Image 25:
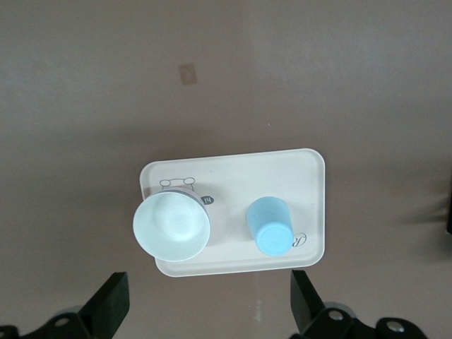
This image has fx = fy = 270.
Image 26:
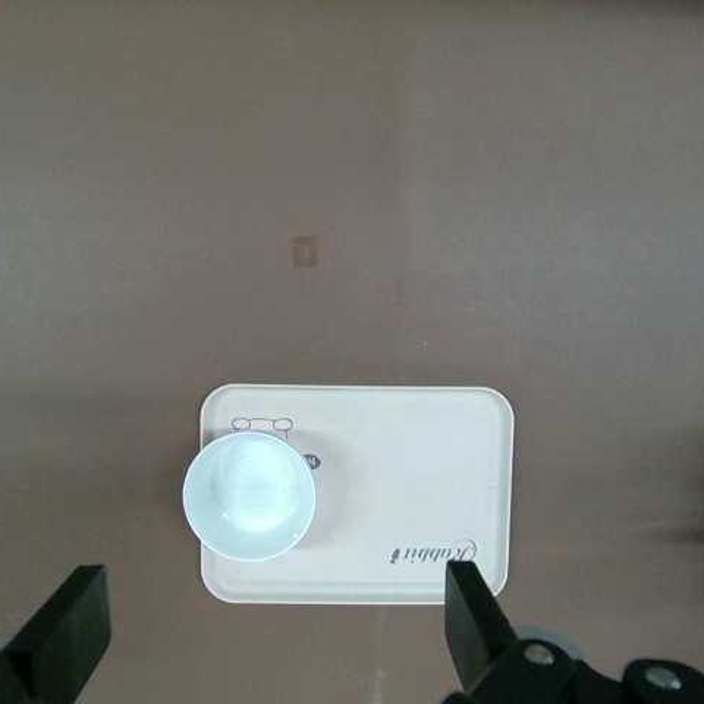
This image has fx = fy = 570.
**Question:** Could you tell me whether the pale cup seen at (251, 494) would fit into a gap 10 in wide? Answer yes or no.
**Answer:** yes

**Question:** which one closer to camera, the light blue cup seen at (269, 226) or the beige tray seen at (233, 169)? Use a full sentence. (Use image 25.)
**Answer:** Between the beige tray seen at (233, 169) and the light blue cup seen at (269, 226), the nearer to the camera turns out to be the light blue cup.

